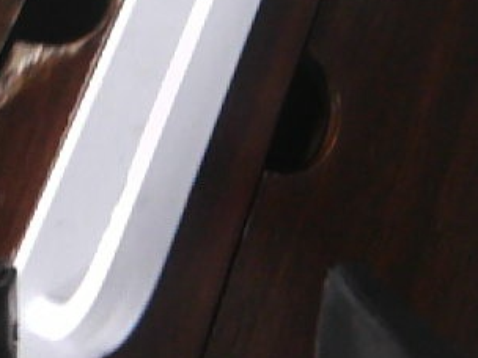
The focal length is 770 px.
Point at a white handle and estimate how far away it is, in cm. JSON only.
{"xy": [115, 165], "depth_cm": 17.9}
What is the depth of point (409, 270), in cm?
23.3
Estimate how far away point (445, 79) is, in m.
0.25
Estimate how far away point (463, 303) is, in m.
0.24
